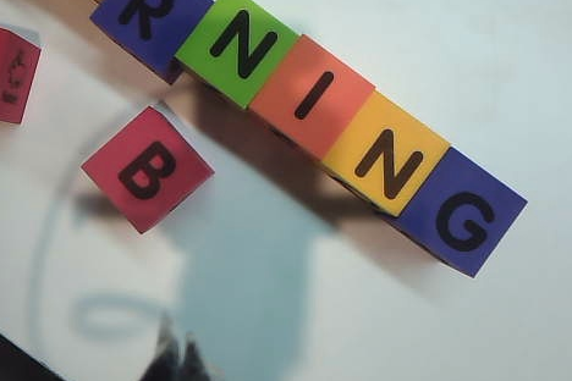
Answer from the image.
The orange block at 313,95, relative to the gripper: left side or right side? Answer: Right
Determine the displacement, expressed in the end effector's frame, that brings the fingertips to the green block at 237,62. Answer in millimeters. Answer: Right by 7 millimetres; down by 41 millimetres; forward by 220 millimetres
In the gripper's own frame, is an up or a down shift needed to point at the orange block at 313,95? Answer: Down
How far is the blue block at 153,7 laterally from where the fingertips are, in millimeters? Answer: Left by 39 millimetres
